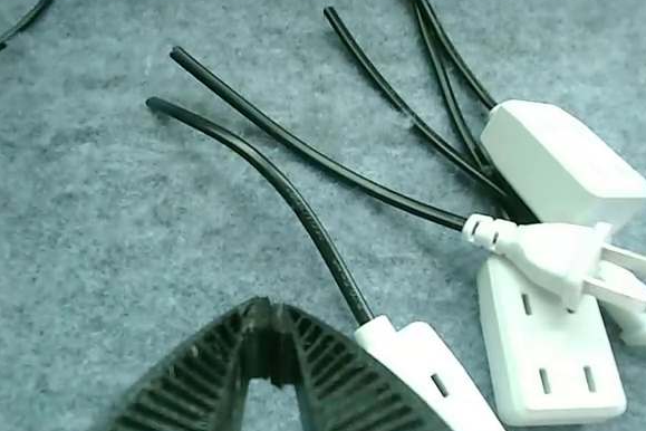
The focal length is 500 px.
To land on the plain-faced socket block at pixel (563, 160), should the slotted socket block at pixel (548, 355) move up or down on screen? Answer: up
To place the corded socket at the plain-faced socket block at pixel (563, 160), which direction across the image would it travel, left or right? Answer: right
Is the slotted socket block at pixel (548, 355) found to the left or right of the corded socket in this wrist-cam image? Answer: right
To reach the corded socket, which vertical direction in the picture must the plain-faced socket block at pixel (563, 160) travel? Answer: down
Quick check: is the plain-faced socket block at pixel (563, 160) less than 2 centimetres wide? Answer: No
